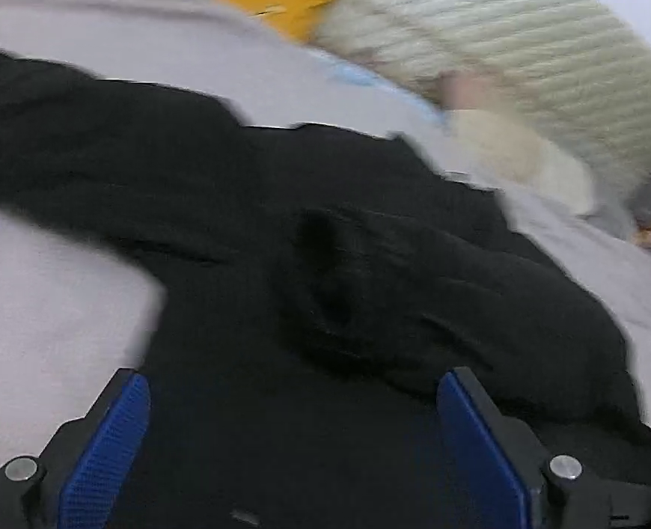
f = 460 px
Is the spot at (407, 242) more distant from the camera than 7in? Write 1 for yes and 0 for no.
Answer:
1
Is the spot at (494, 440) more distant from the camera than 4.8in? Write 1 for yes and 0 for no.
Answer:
0
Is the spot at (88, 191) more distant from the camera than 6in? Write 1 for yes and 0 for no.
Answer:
1
